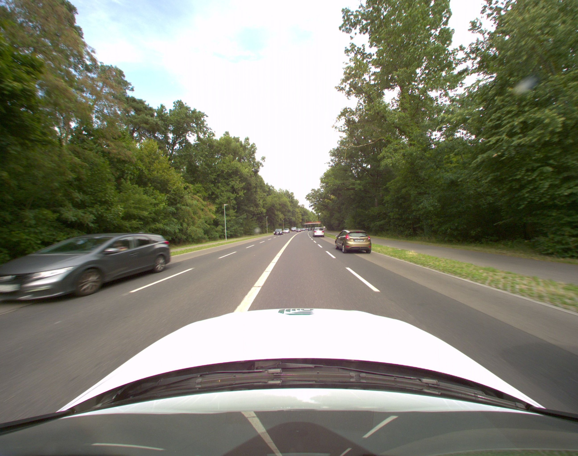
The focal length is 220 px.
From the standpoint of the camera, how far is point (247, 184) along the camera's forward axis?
145 ft

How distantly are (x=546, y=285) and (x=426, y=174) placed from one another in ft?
46.7

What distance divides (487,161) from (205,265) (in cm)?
1446

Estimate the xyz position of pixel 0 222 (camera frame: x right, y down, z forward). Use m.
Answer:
(-14.32, -0.22, 10.57)

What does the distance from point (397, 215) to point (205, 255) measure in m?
21.8

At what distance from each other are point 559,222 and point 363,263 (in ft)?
26.8

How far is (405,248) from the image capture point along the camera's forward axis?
14827 mm

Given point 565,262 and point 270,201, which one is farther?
point 270,201

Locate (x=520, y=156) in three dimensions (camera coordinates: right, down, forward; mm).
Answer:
(9970, -3032, 9475)

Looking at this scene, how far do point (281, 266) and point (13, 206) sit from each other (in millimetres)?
14752

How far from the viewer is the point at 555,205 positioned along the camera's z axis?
10.5m

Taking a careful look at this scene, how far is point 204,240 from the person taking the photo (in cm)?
3119

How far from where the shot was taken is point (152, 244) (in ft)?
28.0

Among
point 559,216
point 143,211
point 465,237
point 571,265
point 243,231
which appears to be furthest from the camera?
point 243,231

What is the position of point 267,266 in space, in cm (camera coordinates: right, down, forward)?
(-104, 157, 868)

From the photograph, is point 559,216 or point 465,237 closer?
point 559,216

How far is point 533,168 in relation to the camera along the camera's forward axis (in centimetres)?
903

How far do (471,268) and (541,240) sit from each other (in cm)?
520

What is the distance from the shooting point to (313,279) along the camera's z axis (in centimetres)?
637

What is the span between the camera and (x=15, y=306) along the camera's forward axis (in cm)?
443

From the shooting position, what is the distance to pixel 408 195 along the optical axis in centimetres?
2399

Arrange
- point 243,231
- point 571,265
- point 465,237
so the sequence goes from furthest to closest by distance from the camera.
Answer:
point 243,231 > point 465,237 > point 571,265

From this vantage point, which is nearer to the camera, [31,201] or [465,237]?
[31,201]
